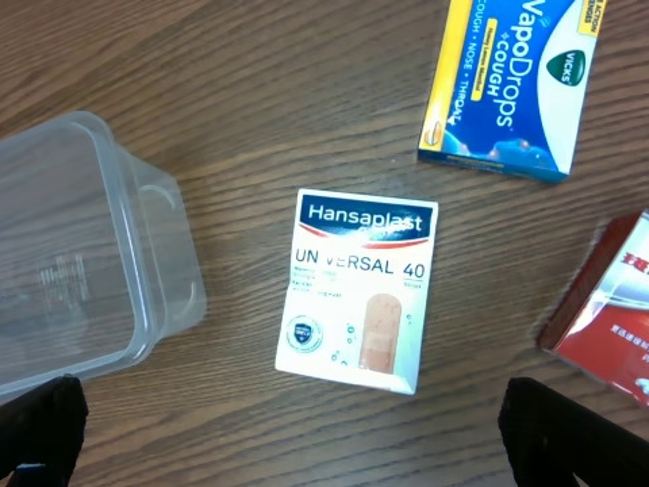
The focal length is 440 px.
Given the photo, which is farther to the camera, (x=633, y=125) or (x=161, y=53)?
(x=161, y=53)

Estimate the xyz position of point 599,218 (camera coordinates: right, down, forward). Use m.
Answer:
(0.158, -0.014, 0.267)

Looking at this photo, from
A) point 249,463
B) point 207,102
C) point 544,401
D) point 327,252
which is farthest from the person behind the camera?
point 207,102

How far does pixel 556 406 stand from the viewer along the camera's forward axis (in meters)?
0.081

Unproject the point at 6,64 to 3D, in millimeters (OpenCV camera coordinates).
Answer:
(-264, -149, 339)

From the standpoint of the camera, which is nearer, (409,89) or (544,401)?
(544,401)

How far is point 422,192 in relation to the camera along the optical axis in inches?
11.14

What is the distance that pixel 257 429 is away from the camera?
0.946ft

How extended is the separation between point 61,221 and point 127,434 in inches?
6.59

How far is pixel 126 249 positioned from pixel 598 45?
29.3cm

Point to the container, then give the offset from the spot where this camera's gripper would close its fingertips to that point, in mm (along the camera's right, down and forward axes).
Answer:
(149, 272), offset (-78, -20, 114)

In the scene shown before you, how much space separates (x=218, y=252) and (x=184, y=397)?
0.339 feet

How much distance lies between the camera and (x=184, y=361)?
0.299m

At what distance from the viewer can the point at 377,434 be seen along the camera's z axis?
277 mm

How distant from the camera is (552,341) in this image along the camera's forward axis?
9.71 inches

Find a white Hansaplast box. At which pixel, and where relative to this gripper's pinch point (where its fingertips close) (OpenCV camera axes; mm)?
(358, 290), offset (27, -8, 156)

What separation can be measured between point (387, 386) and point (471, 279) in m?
0.084

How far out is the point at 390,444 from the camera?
0.275 m

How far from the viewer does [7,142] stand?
0.715 feet
